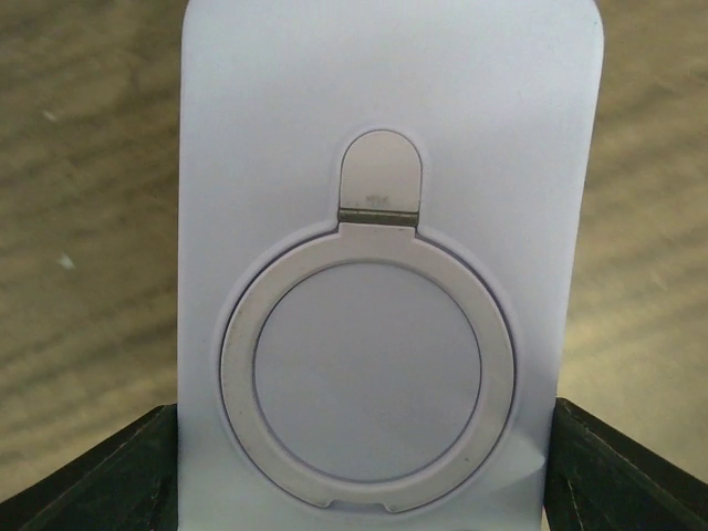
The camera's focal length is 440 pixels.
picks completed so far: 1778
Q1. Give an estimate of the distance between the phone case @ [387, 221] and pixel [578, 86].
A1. 0.040 m

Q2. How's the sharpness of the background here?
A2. Soft and a bit blurry.

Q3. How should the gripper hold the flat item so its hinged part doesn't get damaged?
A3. Grip it lightly by the side edges and keep the fingers clear of the ring and hinge.

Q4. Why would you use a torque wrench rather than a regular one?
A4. It lets you tighten a bolt to a set torque so it's neither too loose nor over-tightened.

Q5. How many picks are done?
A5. 1778 picks

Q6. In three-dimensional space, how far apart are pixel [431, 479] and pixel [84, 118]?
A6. 0.113 m

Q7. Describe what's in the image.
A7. A flat, pale item with rounded corners and a hinged ring on its face is at the gripper's dark fingers, with a brown wood-grain surface behind it.

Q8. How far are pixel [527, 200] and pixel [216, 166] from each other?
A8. 0.057 m

